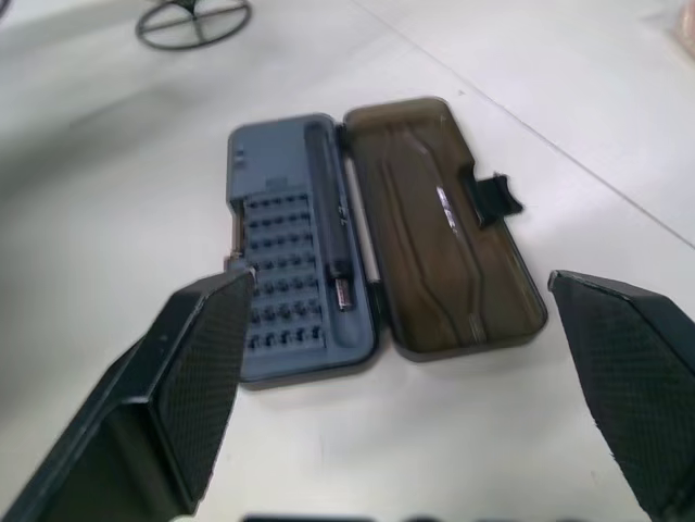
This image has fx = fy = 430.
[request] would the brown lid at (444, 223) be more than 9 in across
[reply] No
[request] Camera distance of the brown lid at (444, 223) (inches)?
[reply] Roughly 10.9 in from the viewpoint.
